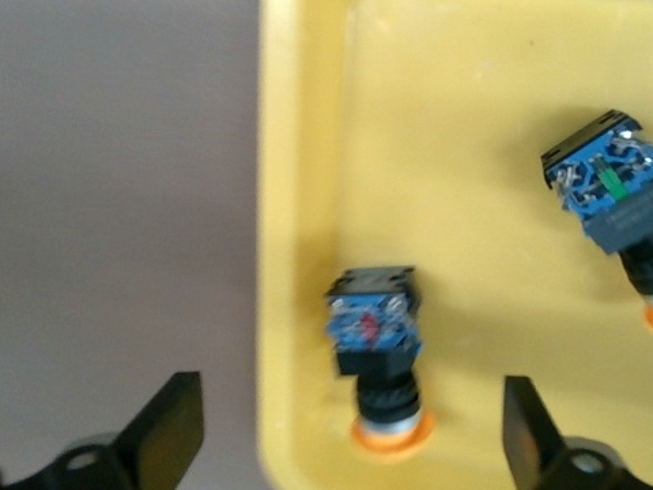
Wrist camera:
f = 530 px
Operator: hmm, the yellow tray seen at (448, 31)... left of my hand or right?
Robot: Right
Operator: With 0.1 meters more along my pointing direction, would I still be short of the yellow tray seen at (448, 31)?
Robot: No
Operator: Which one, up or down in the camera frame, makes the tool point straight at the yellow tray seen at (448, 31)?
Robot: Up
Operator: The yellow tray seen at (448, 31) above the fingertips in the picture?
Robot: Yes
